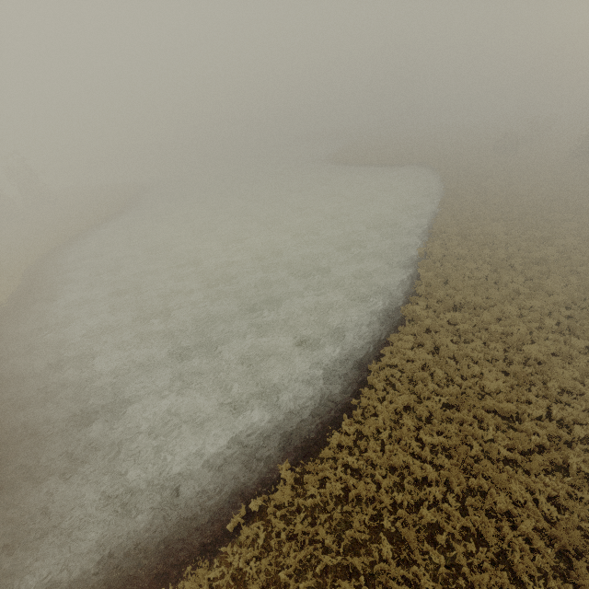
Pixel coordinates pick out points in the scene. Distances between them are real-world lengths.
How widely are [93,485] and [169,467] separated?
2822 millimetres

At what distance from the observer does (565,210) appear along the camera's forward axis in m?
25.5

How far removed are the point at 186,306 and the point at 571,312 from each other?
74.1ft

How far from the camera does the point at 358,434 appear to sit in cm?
1151

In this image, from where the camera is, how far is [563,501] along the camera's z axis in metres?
8.88

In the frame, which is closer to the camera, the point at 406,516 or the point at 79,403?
the point at 406,516

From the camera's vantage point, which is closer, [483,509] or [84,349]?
[483,509]

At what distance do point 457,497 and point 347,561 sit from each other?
4.07 meters

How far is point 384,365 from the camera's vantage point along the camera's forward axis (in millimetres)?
14023

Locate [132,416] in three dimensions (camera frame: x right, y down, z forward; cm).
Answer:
(-740, 559, 1350)

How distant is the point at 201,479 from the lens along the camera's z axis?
10906 mm

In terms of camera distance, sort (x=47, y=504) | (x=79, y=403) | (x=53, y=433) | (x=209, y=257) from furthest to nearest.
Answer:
(x=209, y=257), (x=79, y=403), (x=53, y=433), (x=47, y=504)

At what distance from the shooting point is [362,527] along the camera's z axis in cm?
887

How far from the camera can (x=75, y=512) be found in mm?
10477

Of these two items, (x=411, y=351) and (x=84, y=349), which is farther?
(x=84, y=349)

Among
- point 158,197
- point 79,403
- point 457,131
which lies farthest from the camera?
point 457,131

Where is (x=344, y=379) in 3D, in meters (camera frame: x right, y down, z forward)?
(2.35, 3.99, 13.81)

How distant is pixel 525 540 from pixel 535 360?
7770mm

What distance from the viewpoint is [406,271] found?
20.9 metres

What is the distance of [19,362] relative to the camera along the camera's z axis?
17250 millimetres
